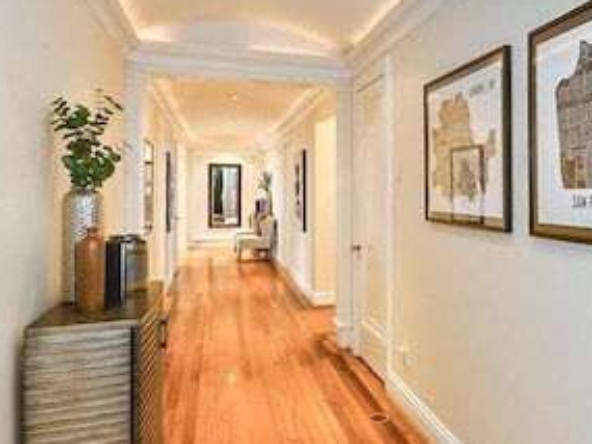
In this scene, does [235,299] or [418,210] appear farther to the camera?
[235,299]

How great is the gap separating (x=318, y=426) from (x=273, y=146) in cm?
800

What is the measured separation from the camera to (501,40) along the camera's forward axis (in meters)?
2.05

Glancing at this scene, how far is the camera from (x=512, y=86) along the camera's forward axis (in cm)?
196

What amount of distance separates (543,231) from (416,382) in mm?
1681

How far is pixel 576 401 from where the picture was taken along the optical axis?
1621 millimetres

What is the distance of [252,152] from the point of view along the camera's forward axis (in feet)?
45.1

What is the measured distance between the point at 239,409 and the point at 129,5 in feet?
8.69

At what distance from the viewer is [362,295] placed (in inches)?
176

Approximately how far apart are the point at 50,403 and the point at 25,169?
0.81m

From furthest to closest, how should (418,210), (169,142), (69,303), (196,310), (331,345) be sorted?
(169,142)
(196,310)
(331,345)
(418,210)
(69,303)

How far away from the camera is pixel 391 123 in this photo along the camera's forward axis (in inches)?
137

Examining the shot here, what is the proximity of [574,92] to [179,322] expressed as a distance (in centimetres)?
512

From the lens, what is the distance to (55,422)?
210 cm

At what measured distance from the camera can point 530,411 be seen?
1.90m

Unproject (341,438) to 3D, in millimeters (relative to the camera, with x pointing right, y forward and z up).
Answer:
(284, 3075, -1197)

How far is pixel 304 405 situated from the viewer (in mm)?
3599

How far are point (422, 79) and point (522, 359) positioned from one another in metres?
1.67

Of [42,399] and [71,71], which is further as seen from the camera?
[71,71]

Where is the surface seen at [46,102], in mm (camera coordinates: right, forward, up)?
(-918, 2419, 474)

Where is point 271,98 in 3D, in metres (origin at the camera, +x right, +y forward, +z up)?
(-0.24, 7.10, 1.58)

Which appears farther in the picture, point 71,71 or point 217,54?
point 217,54

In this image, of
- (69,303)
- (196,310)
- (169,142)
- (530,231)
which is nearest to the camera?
(530,231)
